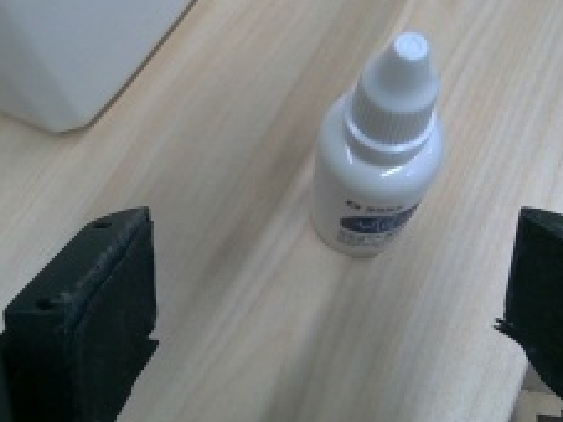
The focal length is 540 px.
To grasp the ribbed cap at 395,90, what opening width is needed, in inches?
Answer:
0.6 in.
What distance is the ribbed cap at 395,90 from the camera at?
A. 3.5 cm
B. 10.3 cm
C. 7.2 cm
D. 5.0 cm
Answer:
B.
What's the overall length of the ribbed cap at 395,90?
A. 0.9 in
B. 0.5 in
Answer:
A.
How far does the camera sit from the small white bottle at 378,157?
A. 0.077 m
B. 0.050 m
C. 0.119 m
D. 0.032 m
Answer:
C.
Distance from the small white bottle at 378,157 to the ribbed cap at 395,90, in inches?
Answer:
0.8 in.
